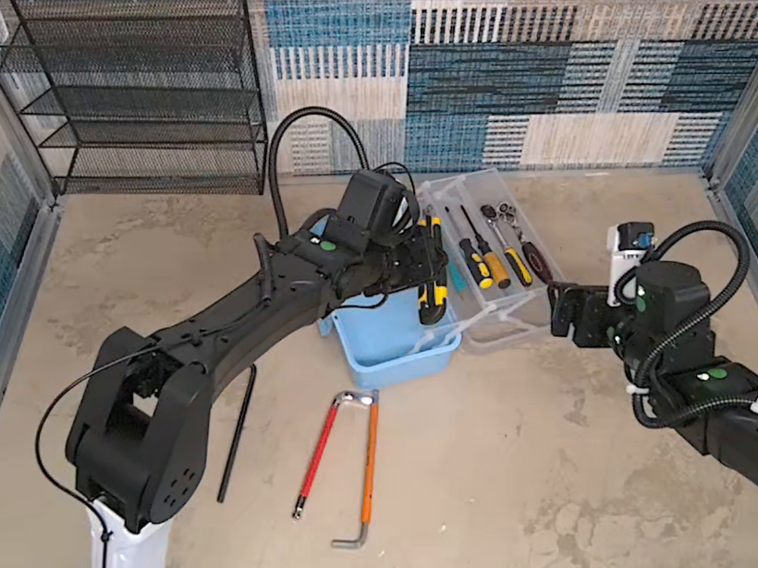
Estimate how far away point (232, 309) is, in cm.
59.0
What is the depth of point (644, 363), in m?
0.654
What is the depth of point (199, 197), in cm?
121.5
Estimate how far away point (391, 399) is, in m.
0.962
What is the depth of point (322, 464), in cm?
91.2
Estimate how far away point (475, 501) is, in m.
0.877
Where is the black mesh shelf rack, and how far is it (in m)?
(120, 90), 1.125 m
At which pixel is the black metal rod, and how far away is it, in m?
(222, 489), 0.890 m
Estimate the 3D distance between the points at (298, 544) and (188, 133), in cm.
68.4
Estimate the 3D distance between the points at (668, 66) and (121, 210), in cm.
93.4
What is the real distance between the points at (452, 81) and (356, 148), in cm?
37.6
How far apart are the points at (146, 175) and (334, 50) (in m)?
0.412
